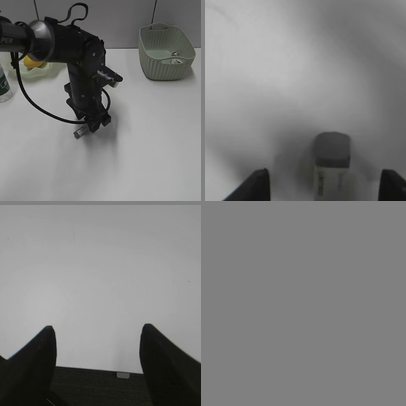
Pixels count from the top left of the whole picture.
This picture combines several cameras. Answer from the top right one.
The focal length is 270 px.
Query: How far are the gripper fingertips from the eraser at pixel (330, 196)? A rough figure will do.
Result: 1cm
